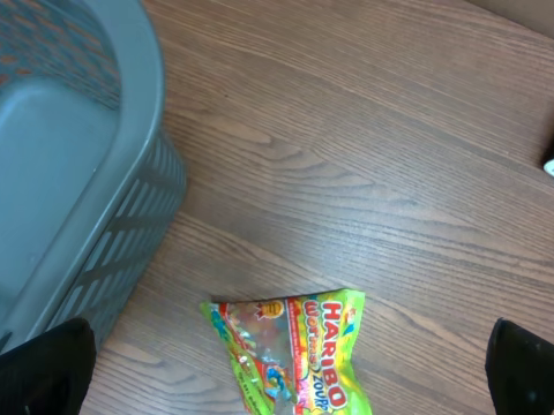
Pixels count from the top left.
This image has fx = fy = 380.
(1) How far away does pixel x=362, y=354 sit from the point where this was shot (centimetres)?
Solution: Roughly 42.5 cm.
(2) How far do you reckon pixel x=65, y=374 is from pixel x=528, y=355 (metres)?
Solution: Roughly 0.100 m.
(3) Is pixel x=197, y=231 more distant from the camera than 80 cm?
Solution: No.
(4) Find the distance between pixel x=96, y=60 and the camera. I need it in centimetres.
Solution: Roughly 29.8 cm.
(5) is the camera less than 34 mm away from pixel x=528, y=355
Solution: No.
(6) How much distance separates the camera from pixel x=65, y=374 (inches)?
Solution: Roughly 3.3 in.
